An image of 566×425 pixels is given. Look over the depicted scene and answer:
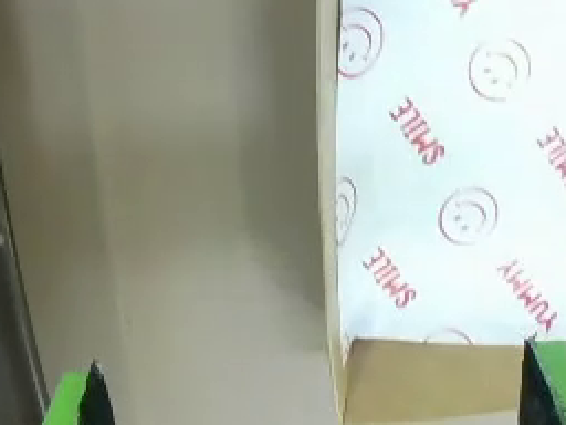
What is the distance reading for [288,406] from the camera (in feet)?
0.815

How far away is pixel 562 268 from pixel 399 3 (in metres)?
0.097

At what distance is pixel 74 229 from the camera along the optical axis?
22.0 cm

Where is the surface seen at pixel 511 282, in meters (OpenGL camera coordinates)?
(0.068, -0.022, -0.234)

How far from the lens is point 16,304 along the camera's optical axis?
21.7cm

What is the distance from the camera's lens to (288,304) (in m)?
0.234

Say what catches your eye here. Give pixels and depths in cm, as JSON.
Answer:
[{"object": "box", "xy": [547, 116], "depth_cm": 21.4}]

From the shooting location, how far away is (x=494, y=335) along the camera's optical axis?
0.235m

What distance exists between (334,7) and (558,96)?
0.069 metres

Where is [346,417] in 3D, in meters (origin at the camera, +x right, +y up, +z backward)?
(0.017, -0.056, -0.214)

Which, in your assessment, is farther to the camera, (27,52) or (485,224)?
(485,224)

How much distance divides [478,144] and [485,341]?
6.1 cm

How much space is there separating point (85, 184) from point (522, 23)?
4.98 inches

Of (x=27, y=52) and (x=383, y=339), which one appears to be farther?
(x=383, y=339)

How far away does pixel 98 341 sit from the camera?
23.5cm

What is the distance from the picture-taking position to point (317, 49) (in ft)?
0.610

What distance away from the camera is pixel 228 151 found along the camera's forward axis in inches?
8.44

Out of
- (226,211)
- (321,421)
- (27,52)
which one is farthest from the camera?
(321,421)
